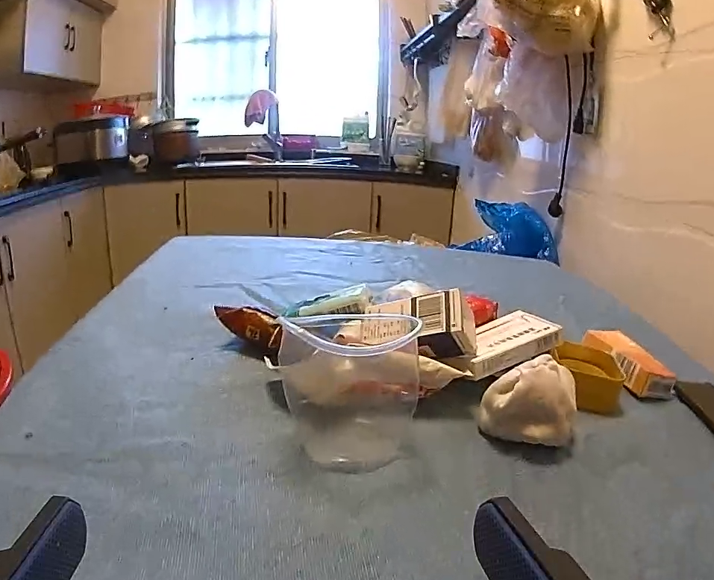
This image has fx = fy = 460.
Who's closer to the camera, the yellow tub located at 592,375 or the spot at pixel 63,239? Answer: yellow tub located at 592,375
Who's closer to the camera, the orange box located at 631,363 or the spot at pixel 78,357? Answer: spot at pixel 78,357
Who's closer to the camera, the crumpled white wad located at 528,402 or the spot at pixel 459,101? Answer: crumpled white wad located at 528,402
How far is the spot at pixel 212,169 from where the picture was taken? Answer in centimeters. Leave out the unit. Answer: 170.3
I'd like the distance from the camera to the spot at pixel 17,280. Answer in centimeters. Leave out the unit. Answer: 105.0
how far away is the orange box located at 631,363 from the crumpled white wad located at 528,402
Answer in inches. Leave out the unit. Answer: 7.5
